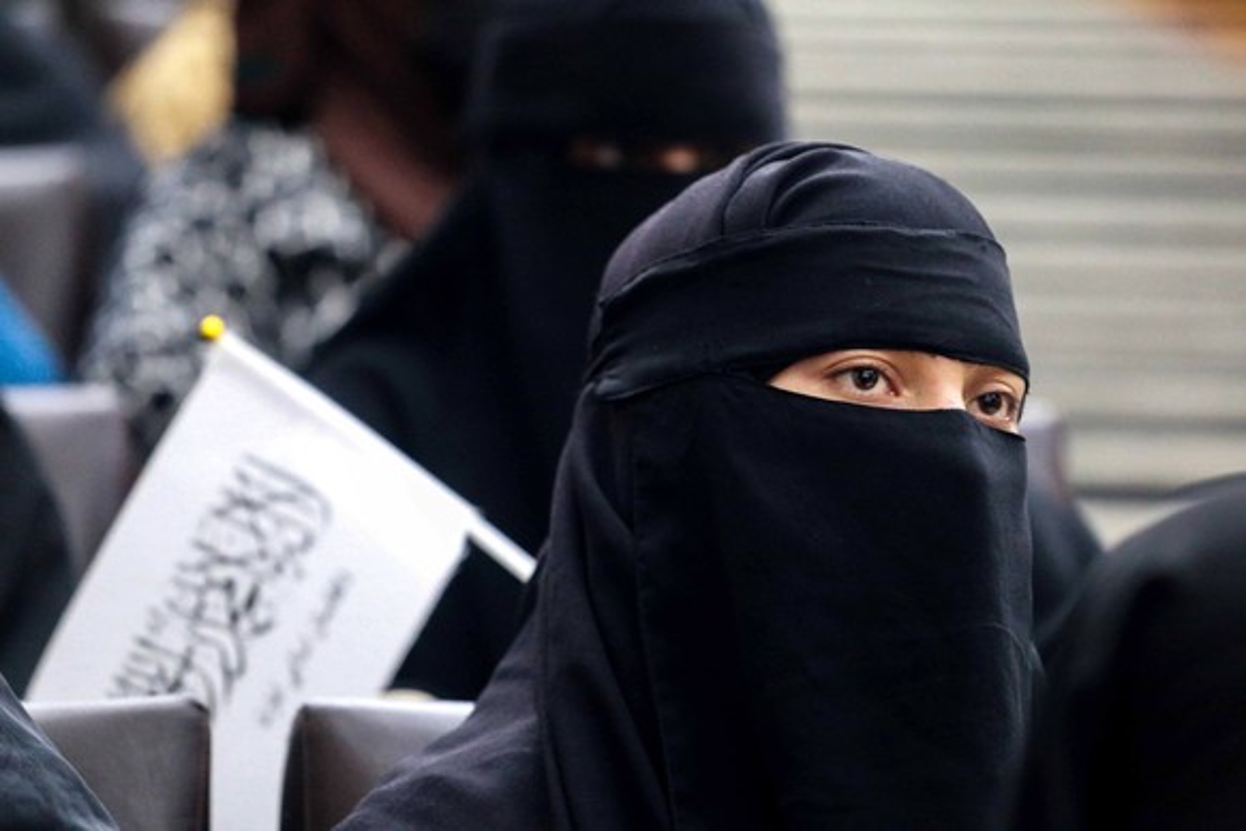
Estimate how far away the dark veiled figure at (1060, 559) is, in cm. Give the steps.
Edge pixels: (1033, 473), (1043, 647)
True size ≈ 23.4 cm
Size in the image = √((1043 - 1033)² + (647 - 473)²) = 174 px
Focal length ≈ 5940 px
Distance from the camera = focal length · true size / size in the image = 5940 · 23.4 / 174 = 798.8 cm
